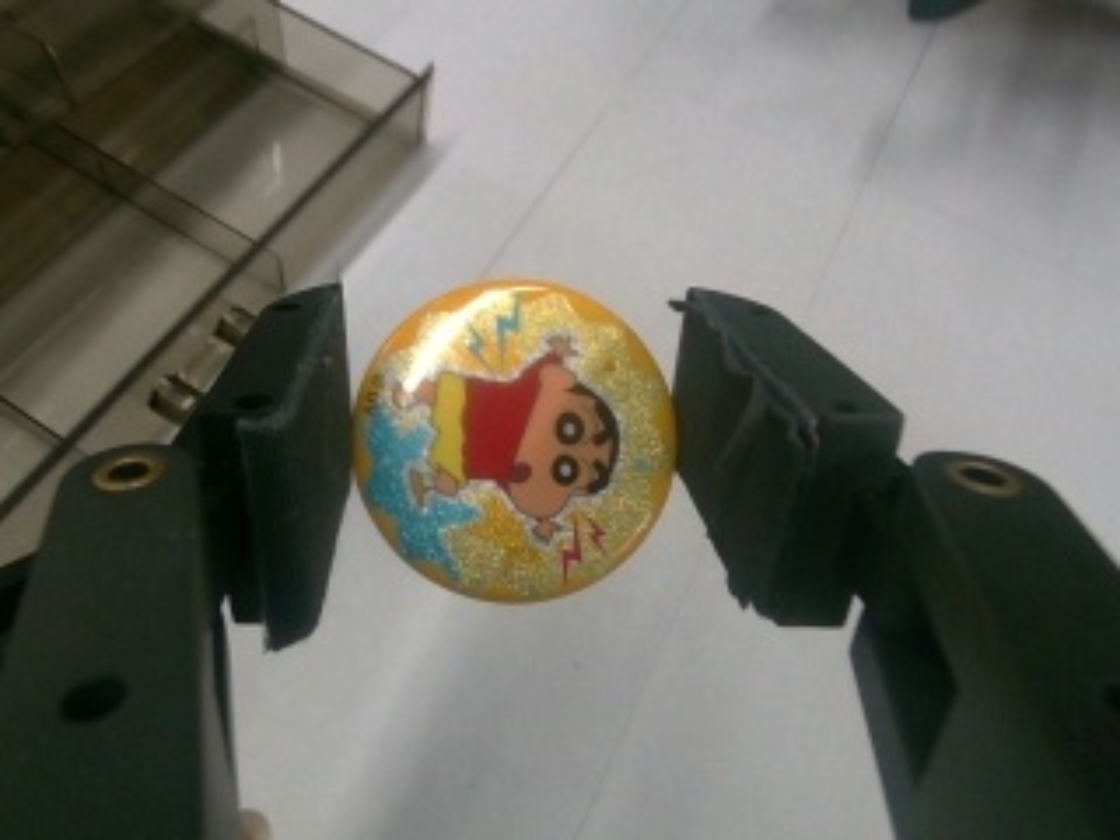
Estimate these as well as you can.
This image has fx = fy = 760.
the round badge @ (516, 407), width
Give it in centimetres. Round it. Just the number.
4

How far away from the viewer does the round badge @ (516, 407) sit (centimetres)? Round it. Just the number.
9

